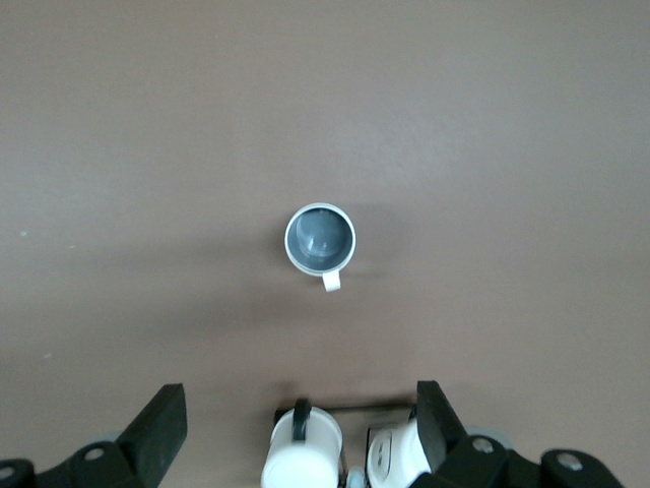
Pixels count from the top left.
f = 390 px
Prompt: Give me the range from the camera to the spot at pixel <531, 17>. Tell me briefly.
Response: The depth is 49.8 cm.

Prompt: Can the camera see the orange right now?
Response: No.

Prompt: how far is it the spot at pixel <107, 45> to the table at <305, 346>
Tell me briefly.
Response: Best guess: 48.9 cm.

